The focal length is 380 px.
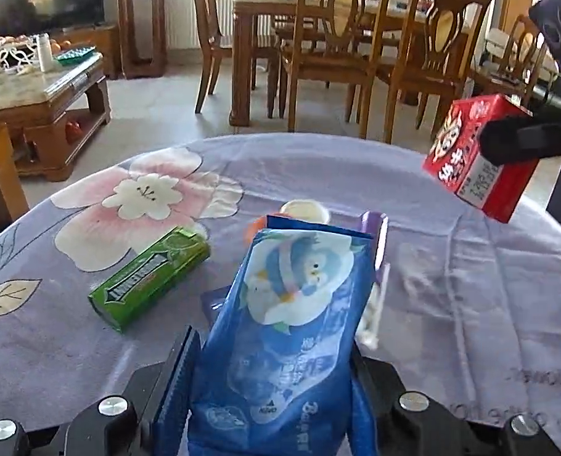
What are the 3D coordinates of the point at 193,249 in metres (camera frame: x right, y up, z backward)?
(-0.054, -0.013, -0.233)

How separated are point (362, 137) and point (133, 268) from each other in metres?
1.88

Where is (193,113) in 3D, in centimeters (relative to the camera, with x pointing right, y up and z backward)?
(-53.4, 72.0, -225.7)

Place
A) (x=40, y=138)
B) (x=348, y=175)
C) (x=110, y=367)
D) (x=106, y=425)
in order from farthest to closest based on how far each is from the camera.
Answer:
1. (x=40, y=138)
2. (x=348, y=175)
3. (x=110, y=367)
4. (x=106, y=425)

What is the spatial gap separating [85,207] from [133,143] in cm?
179.9

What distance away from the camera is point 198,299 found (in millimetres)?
222

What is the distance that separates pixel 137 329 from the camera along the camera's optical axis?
0.656 feet

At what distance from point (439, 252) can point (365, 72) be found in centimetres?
171.6

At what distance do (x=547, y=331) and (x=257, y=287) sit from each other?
224 mm

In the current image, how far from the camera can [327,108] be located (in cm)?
244.3

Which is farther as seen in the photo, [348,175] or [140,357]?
[348,175]

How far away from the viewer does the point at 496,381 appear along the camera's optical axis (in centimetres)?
18.3

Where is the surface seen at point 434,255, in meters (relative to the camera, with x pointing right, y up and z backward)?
(0.115, -0.020, -0.267)

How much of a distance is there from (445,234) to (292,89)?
1634 millimetres

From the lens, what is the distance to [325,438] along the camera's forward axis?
82 mm

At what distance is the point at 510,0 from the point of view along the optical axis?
2.67m

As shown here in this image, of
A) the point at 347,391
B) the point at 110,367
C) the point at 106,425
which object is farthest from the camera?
the point at 110,367

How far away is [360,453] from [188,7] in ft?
11.78

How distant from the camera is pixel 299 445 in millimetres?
82

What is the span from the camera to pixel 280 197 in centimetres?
31.1

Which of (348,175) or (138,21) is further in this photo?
(138,21)

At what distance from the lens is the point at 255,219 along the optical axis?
0.29 metres
